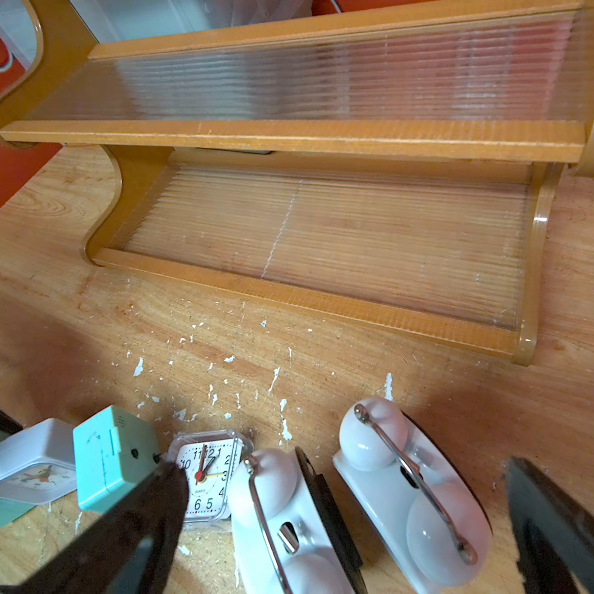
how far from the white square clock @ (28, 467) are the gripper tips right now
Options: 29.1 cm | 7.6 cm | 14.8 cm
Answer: 29.1 cm
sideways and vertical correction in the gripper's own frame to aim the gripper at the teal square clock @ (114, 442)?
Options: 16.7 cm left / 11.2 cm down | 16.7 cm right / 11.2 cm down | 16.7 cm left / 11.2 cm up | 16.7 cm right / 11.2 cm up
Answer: 16.7 cm left / 11.2 cm down
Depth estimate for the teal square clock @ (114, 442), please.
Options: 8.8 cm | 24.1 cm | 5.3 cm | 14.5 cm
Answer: 24.1 cm
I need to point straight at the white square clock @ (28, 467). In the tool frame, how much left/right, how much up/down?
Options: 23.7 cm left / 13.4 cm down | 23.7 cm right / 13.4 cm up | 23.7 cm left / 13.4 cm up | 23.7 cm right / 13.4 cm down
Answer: 23.7 cm left / 13.4 cm down
